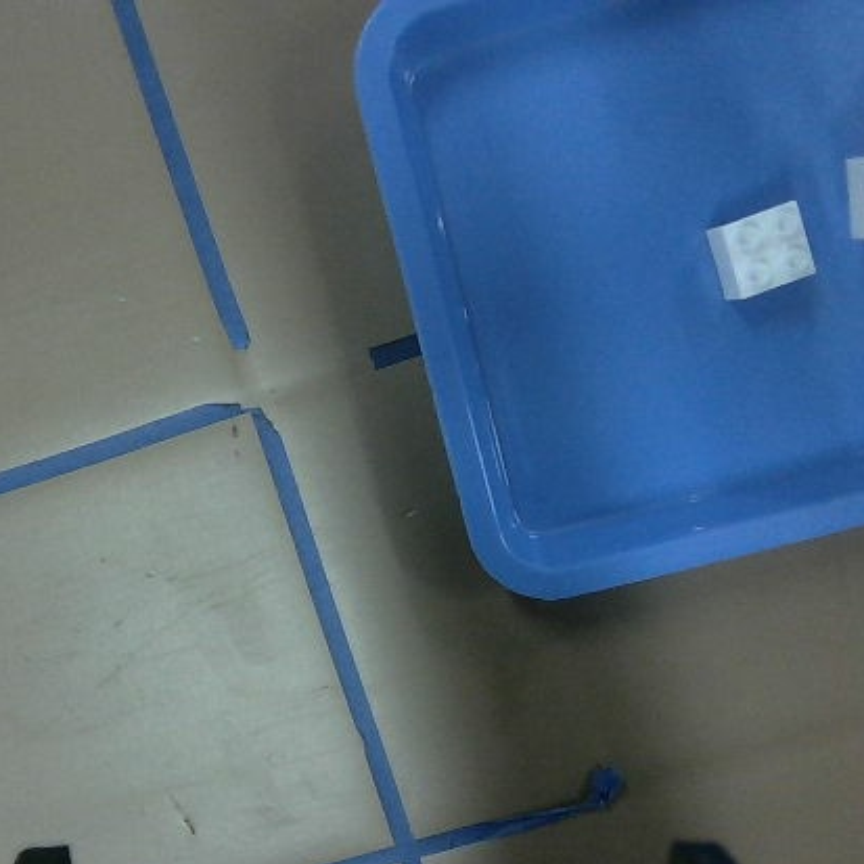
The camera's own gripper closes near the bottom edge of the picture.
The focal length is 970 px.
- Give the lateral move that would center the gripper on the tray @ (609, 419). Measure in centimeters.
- Best guess: 12.8 centimeters right.
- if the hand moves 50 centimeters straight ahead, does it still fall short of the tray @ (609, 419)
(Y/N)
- N.
